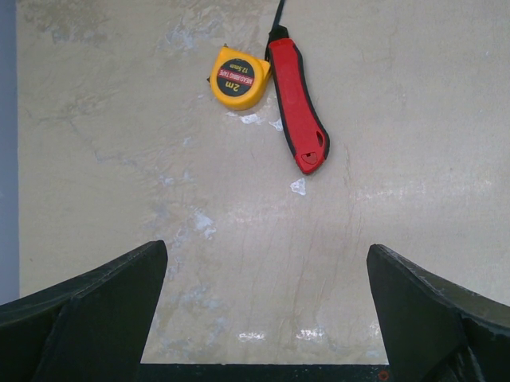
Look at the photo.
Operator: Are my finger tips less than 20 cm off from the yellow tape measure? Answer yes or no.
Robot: no
